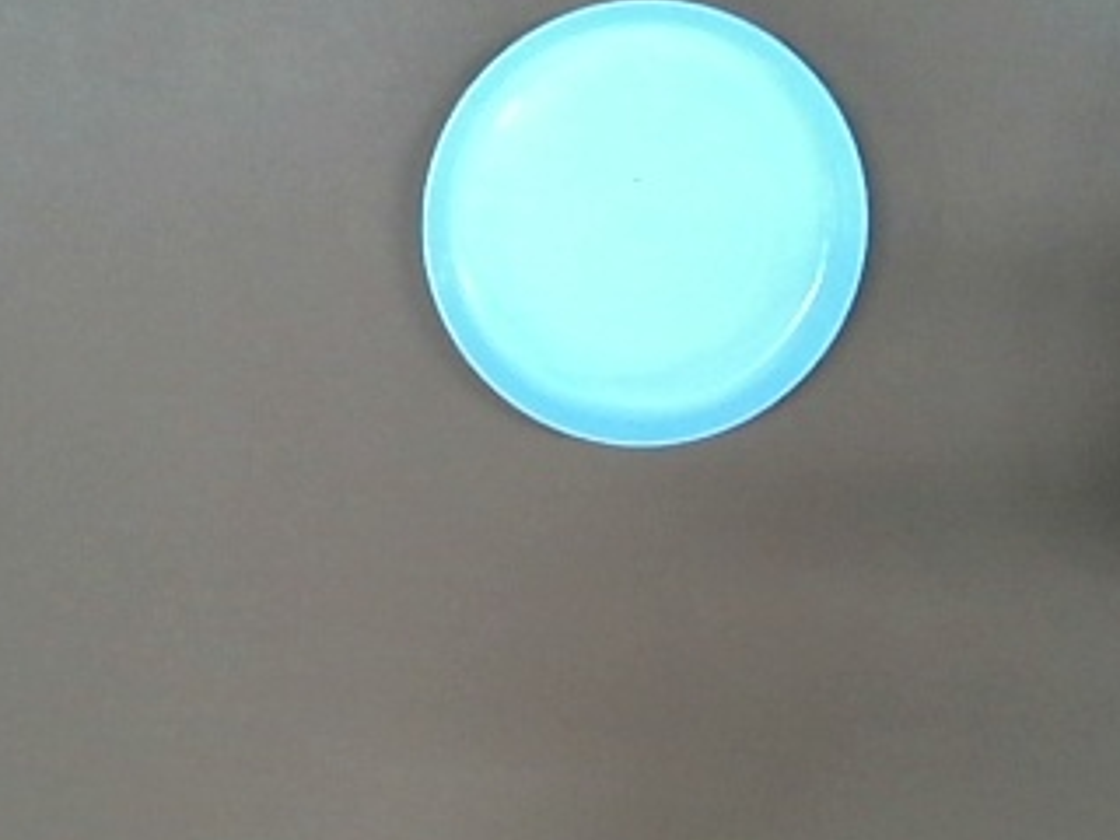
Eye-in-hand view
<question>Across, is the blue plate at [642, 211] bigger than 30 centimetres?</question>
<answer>nope</answer>
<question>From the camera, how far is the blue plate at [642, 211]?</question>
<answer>579 millimetres</answer>
